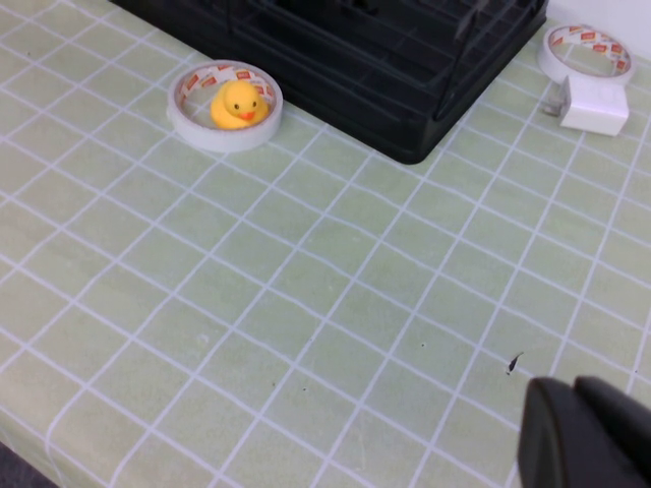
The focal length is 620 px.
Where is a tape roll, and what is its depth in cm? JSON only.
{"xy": [211, 73], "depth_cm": 53.8}
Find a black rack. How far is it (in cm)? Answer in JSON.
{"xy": [390, 70], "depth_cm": 53.3}
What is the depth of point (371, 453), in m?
0.37
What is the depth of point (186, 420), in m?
0.37
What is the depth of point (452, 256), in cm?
46.6
